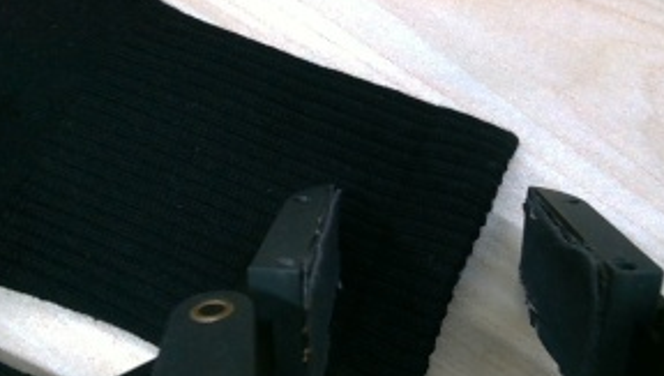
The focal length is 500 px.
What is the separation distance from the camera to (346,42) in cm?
12.9

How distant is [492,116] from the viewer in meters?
0.120

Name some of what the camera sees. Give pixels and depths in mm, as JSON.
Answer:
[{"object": "ribbed cuff", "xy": [130, 151], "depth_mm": 129}]

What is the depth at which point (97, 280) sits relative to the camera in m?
0.120

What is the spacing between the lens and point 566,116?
0.118 meters

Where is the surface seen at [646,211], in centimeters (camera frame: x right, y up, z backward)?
(7.4, -0.5, -10.9)

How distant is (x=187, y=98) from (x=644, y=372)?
0.373 ft

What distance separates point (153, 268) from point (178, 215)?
15mm

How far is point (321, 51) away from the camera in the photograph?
12.9cm

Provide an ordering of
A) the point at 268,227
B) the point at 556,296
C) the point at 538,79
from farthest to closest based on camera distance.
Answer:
1. the point at 538,79
2. the point at 268,227
3. the point at 556,296

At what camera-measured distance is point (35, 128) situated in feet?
0.442

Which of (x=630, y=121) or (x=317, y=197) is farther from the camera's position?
(x=630, y=121)

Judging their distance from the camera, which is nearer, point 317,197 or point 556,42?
point 317,197

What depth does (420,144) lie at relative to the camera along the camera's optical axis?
119 mm

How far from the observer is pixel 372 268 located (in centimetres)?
10.5

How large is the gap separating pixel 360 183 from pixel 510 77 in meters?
0.047

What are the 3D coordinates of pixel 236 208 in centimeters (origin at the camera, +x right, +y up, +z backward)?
(-1.9, -0.4, -10.4)

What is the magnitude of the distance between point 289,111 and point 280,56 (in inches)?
0.63
